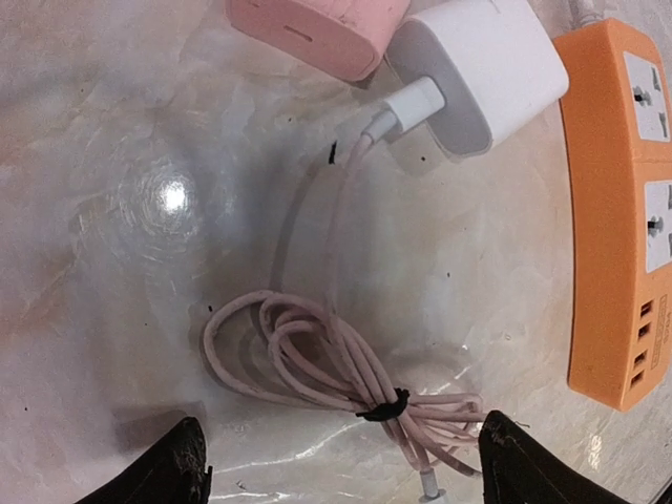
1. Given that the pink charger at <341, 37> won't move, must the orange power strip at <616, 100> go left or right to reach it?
left
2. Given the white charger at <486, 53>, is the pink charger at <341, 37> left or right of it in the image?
left
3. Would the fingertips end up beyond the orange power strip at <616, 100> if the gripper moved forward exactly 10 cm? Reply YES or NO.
YES
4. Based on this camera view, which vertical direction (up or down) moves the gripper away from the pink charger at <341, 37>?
down
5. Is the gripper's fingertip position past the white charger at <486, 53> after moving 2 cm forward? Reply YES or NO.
NO
